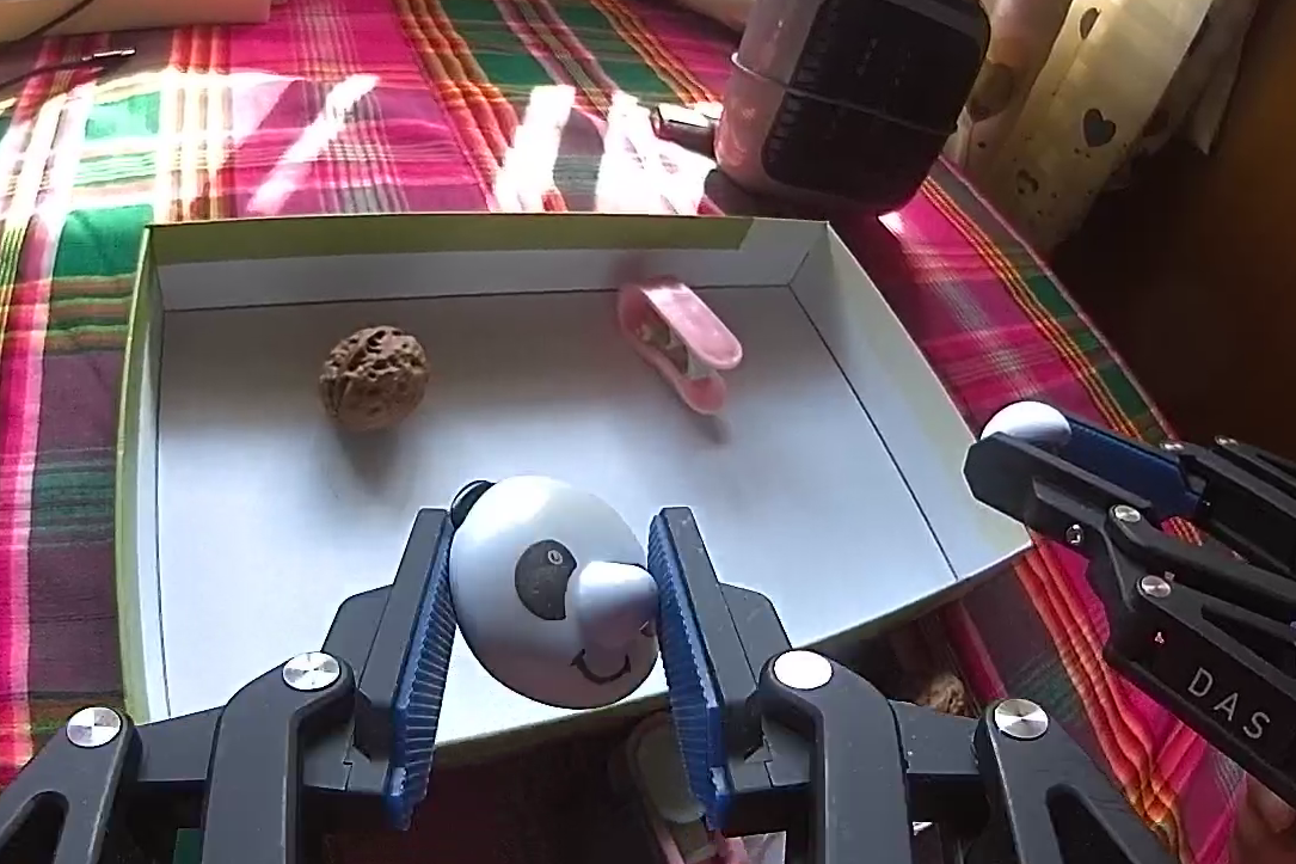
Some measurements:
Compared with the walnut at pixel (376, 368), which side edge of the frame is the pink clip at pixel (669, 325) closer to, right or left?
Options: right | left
right
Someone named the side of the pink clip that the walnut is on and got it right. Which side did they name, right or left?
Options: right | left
left
